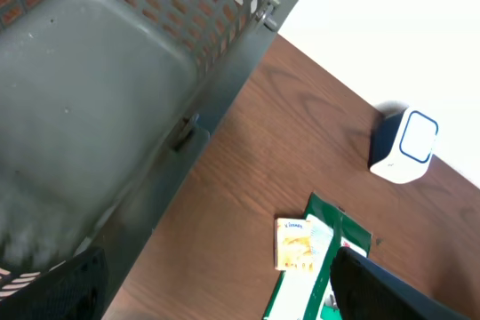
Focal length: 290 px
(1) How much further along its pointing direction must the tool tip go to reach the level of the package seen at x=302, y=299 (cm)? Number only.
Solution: 22.0
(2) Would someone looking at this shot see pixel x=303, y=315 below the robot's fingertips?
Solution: yes
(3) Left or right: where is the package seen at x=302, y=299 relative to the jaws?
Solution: right
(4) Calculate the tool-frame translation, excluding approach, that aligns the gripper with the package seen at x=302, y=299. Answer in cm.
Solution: 12.6 right, then 29.8 down
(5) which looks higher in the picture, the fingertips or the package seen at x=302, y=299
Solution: the fingertips
